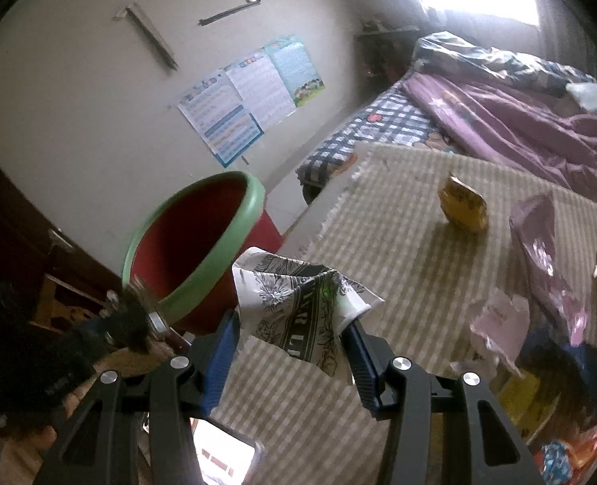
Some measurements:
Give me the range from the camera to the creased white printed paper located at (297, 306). ~0.107 m
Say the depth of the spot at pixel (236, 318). ~0.106 m
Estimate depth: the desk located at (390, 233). ~0.236 m
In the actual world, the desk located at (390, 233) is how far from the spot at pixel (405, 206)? ~0.041 m
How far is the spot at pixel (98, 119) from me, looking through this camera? ~0.859 m
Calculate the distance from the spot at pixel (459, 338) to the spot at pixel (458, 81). ~1.411 m
